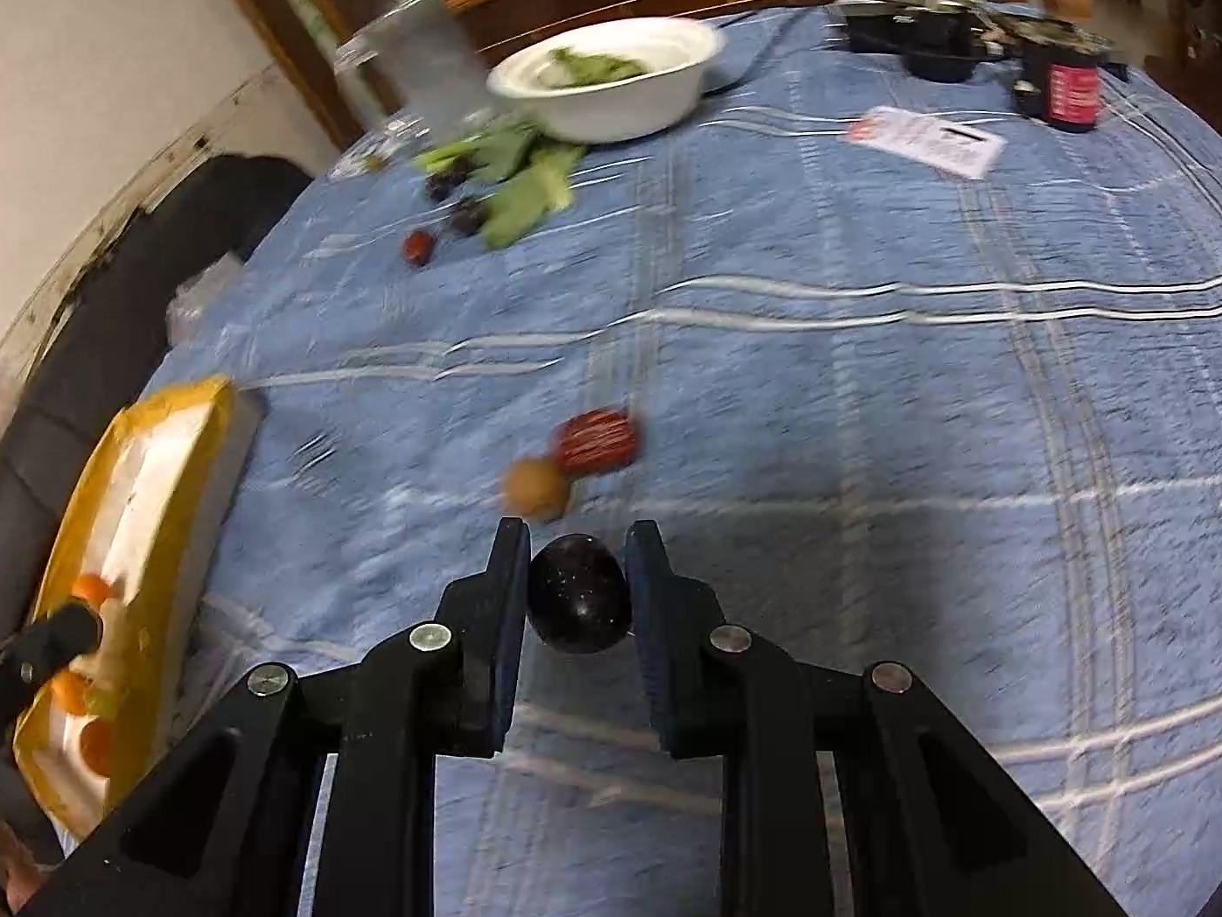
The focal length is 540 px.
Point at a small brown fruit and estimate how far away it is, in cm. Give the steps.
Location: (536, 486)
Edge pixels: (501, 482), (572, 490)
Apparent size = sqrt((572 - 501)^2 + (490 - 482)^2) = 71 px
Actual size ≈ 2.2 cm
Depth = focal length * actual size / apparent size = 540 * 2.2 / 71 = 16.7 cm
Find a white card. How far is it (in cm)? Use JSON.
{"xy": [925, 137], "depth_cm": 21.3}
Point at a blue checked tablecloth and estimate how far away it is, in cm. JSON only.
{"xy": [884, 403], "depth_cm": 14.6}
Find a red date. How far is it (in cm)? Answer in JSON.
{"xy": [595, 444], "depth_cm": 16.6}
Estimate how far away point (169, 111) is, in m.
1.03
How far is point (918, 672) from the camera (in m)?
0.10
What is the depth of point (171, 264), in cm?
94.9
